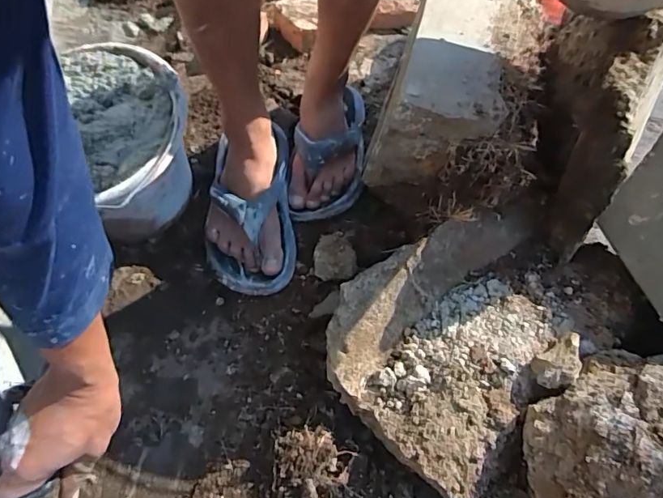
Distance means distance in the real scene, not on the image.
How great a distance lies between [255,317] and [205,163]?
262mm

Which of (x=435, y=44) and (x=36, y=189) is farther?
(x=435, y=44)

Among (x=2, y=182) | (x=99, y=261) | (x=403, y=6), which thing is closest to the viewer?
(x=2, y=182)

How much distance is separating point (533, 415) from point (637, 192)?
279mm

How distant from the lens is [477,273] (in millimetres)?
543

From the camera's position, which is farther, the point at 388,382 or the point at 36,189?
the point at 388,382

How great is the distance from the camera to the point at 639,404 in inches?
16.08

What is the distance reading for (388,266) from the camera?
48.8 cm

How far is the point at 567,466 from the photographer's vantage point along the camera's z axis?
412mm

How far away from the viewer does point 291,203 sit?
66.6cm

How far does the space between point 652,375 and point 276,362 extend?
1.241 feet

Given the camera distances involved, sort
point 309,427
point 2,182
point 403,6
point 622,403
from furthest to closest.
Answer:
point 403,6, point 309,427, point 622,403, point 2,182

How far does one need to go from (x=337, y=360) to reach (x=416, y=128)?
0.866ft

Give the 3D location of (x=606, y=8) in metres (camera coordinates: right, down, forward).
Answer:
(0.280, -0.244, 0.485)

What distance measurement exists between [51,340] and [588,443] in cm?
43.3

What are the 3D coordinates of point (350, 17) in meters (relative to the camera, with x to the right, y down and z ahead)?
(0.022, -0.272, 0.564)

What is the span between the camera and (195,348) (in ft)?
1.890

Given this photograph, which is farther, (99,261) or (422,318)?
(422,318)

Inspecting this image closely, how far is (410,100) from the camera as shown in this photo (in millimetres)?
506

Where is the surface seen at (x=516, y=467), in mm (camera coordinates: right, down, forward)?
(194, 229, 492)

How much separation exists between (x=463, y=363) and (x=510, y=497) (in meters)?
0.146

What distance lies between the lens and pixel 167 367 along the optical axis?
0.563m

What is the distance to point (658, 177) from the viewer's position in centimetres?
51.6
